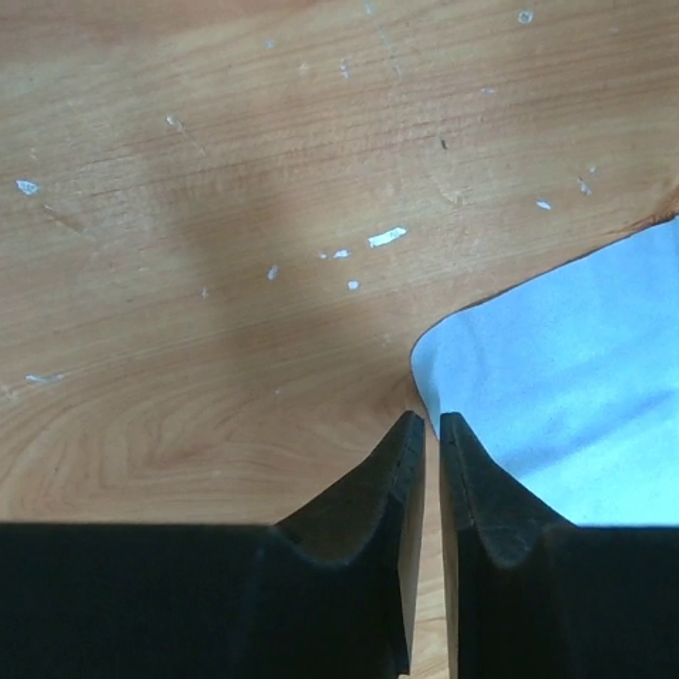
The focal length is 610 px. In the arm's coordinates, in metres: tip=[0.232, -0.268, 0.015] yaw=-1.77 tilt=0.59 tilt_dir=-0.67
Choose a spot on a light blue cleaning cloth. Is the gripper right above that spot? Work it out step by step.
Light blue cleaning cloth: at (647, 378)
Where the gripper would land: (419, 407)
Gap right in the image ≈ 0.066 m
Gap up in the image ≈ 0.001 m
Image right, in the arm's axes = (cos(yaw), sin(yaw)) = (cos(-1.77), sin(-1.77)) = (-0.198, -0.980)
Image up, in the arm's axes = (-sin(yaw), cos(yaw)) = (0.980, -0.198)
Move = gap right * image right + gap up * image up = 0.066 * (-0.198, -0.980) + 0.001 * (0.980, -0.198) = (-0.012, -0.065) m
Target = tip + move = (0.232, -0.268) + (-0.012, -0.065) = (0.220, -0.333) m
Length of the move = sqrt((-0.012)^2 + (-0.065)^2) = 0.066 m
Lined up (within 0.02 m)? 0.066 >= 0.02, so no
